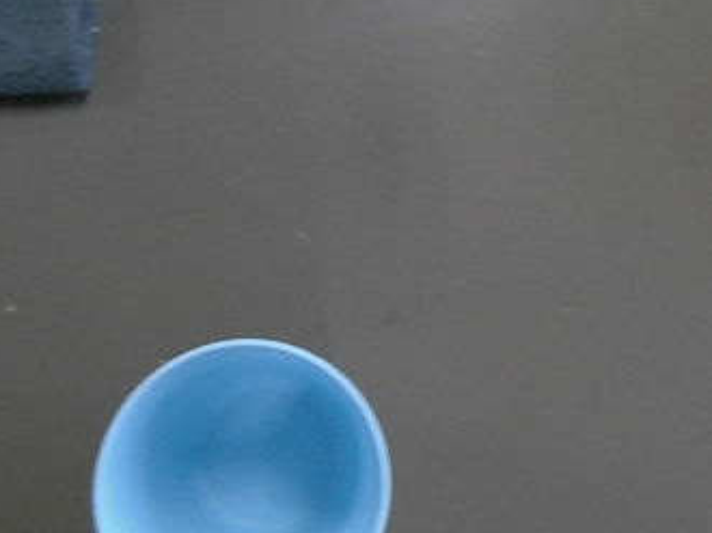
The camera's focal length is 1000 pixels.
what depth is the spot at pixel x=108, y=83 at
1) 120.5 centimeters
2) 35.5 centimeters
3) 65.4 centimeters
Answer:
2
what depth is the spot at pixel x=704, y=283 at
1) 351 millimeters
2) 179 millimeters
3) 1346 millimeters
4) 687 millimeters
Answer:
1
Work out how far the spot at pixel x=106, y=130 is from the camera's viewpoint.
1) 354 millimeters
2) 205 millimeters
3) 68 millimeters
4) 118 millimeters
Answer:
1
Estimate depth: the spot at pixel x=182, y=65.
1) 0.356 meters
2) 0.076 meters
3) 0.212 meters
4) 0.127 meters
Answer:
1
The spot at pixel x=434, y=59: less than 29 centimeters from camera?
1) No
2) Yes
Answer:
1
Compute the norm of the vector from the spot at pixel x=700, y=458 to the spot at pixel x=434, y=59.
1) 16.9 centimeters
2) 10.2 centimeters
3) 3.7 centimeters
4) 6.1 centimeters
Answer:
1
